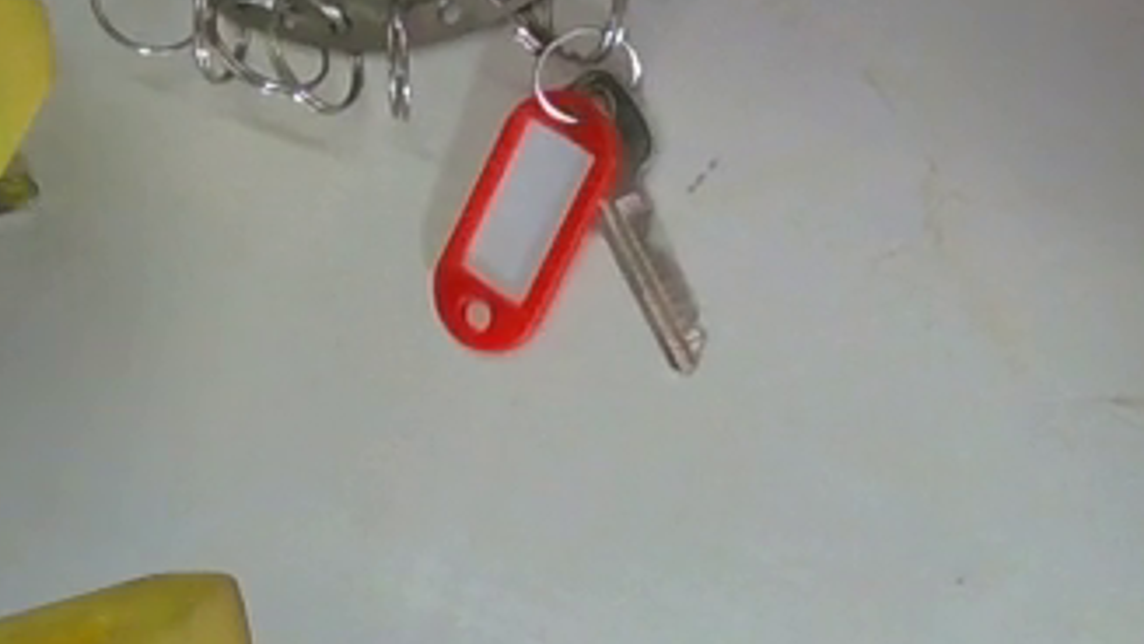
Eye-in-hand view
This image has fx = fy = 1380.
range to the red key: 240 millimeters
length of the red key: 49 millimeters
